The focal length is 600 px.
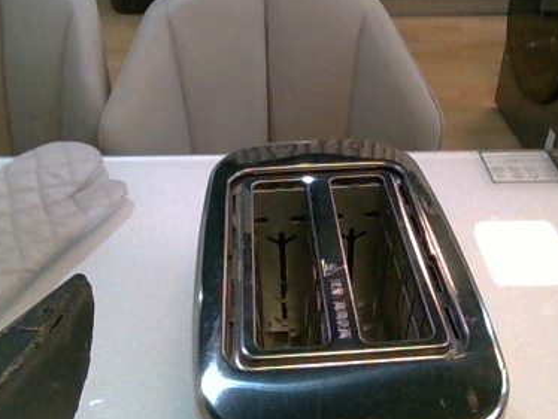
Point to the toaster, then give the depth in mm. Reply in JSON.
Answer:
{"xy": [348, 391], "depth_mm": 283}

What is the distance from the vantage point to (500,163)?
77.3 cm

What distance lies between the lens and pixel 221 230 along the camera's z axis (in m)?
0.376

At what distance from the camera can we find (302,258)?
1.459 ft

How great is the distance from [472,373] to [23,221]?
0.516 meters

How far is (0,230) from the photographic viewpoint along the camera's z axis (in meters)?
0.631

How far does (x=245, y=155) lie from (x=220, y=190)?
4.4 centimetres

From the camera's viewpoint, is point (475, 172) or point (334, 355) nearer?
point (334, 355)

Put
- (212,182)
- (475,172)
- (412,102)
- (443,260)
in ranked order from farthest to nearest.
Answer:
(412,102) > (475,172) > (212,182) > (443,260)

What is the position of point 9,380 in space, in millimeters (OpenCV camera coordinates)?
(-34, 21, 76)

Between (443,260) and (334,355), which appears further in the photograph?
(443,260)

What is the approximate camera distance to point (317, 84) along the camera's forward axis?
0.934m

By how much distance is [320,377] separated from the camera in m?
0.288

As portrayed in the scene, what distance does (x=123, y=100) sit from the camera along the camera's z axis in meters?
0.849

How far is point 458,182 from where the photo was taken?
745mm

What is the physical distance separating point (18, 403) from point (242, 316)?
9.65 inches

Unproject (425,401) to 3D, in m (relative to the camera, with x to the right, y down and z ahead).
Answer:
(0.068, 0.088, 0.278)

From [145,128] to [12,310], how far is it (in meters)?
0.361
